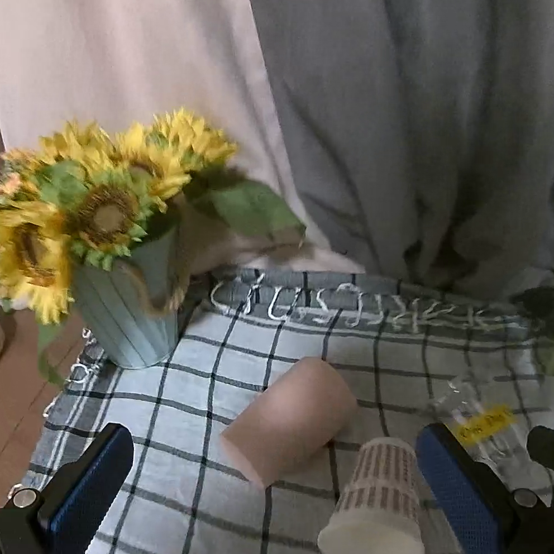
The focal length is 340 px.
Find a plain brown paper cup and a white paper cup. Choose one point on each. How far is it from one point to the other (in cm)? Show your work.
Plain brown paper cup: at (299, 414), depth ≈ 26.6 cm
White paper cup: at (373, 533), depth ≈ 18.4 cm
Offset in the image plane ≈ 7.6 cm
Depth offset = 26.6 - 18.4 = 8.2 cm
Distance = √(offset in the image plane² + depth offset²) = √(7.6² + 8.2²) = 11.2 cm
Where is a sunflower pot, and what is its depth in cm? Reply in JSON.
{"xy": [112, 301], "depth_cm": 30.3}
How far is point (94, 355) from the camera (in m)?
0.400
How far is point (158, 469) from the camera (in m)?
0.284
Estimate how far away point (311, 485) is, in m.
0.276
